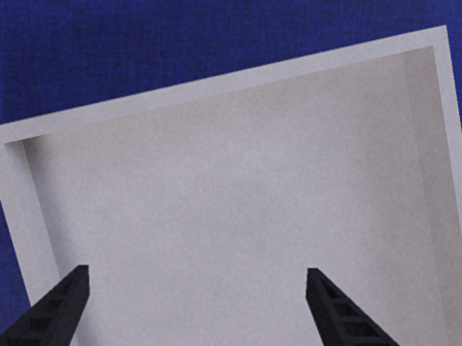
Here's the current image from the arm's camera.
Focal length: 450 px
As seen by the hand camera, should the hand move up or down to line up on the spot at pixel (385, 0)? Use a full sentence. For pointing at the spot at pixel (385, 0), the required shift in the wrist image is up.
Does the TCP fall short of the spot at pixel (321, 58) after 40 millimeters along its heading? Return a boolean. true
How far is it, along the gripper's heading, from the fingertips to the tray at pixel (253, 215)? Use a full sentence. The along-axis distance from the fingertips to the tray at pixel (253, 215) works out to 88 millimeters.
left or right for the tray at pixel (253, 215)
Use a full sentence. For alignment with the tray at pixel (253, 215), the direction of travel is right.
